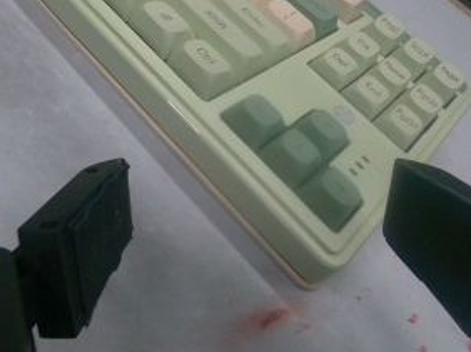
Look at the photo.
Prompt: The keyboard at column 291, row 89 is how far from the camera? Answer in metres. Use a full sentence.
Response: The estimated depth of the keyboard at column 291, row 89 from the camera is 0.150m.

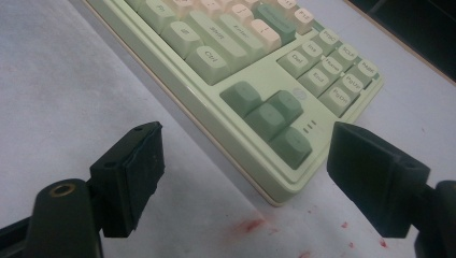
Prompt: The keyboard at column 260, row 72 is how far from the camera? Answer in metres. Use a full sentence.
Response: The estimated depth of the keyboard at column 260, row 72 from the camera is 0.151m.

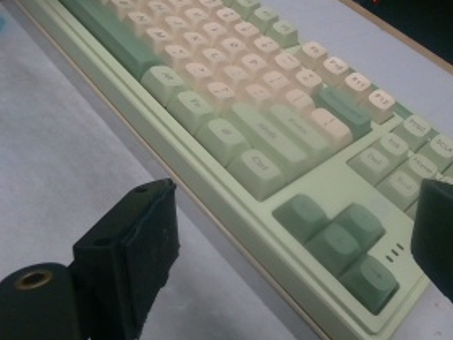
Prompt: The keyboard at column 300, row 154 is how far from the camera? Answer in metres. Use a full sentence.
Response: The estimated depth of the keyboard at column 300, row 154 from the camera is 0.169m.

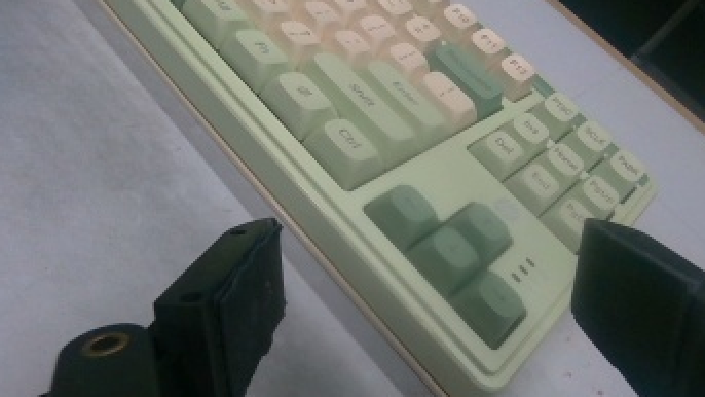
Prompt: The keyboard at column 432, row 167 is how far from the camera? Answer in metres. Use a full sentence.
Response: The estimated depth of the keyboard at column 432, row 167 from the camera is 0.161m.

